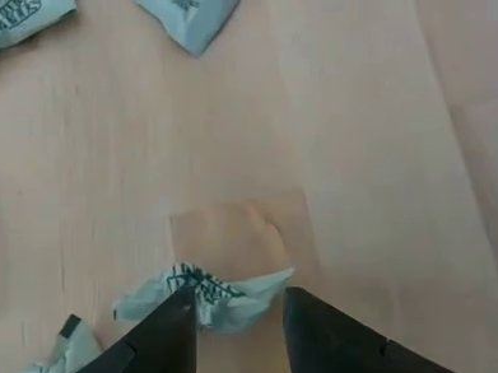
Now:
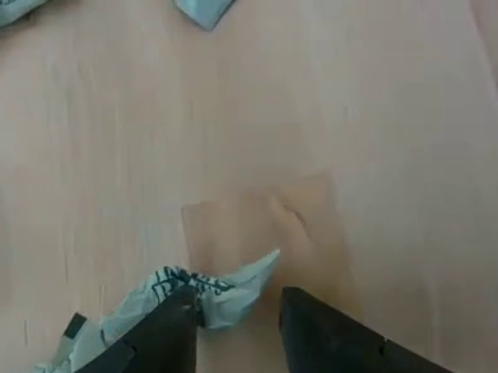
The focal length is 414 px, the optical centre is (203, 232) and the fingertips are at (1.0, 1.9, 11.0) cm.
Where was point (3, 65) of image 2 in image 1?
[5, 83]
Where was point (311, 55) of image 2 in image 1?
[286, 83]
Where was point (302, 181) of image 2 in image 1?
[278, 194]
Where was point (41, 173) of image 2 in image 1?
[39, 184]
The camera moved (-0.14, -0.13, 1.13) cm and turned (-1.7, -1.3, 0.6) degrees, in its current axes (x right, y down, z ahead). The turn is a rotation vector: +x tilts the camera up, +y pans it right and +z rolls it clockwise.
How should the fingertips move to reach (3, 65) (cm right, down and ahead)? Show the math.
In image 1: (5, 83)
Lens distortion: small
Corrected for the turn = (5, 83) rotated by (1.7, 1.3, -0.6) degrees = (13, 73)
Parallax in x = 13 - 3 = 10 px
Pixels from centre = 13 - 203 = -190 px
Depth = (focal length * move right - pixels from centre * move ahead) / parallax = (414 * (-0.14) - (-190) * 1.13) / 10 = (-57.96 - (-214.7)) / 10 = 156.74 / 10 = 15.7 cm
Right of the camera = (x - centre x) * depth / focal length = (3 - 203) * 15.7 / 414 = -7.6 cm
Down from the camera = (y - centre y) * depth / focal length = (65 - 232) * 15.7 / 414 = -6.3 cm
Offset = (right, down, depth) - fingertips = (-7.6, -6.3, 15.7) - (1.0, 1.9, 11.0) = (-8.6, -8.2, 4.7) cm
Between the fingers? no
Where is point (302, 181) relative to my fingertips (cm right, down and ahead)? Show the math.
In image 1: (278, 194)
Lens distortion: small
Corrected for the turn = (278, 194) rotated by (1.7, 1.3, -0.6) degrees = (288, 181)
Parallax in x = 288 - 302 = -14 px
Pixels from centre = 288 - 203 = 85 px
Depth = (focal length * move right - pixels from centre * move ahead) / parallax = (414 * (-0.14) - 85 * 1.13) / (-14) = (-57.96 - 96.05) / (-14) = -154.01 / (-14) = 11.0 cm
Right of the camera = (x - centre x) * depth / focal length = (302 - 203) * 11.0 / 414 = 2.6 cm
Down from the camera = (y - centre y) * depth / focal length = (181 - 232) * 11.0 / 414 = -1.4 cm
Offset = (right, down, depth) - fingertips = (2.6, -1.4, 11.0) - (1.0, 1.9, 11.0) = (1.6, -3.3, 0.0) cm
Between the fingers? no
